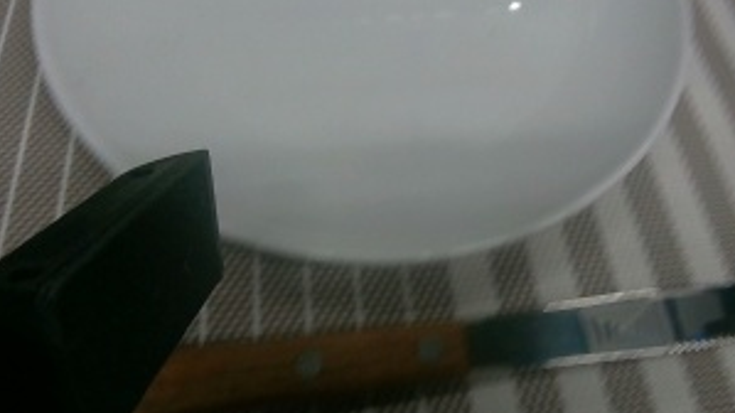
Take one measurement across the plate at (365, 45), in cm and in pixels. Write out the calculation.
Real size ≈ 18.1 cm
Edge pixels: (40, 61), (682, 61)
Size in the image = 682 - 40 = 642 px
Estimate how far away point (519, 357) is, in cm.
13.1
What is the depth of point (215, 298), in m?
0.136
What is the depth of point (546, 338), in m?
0.134
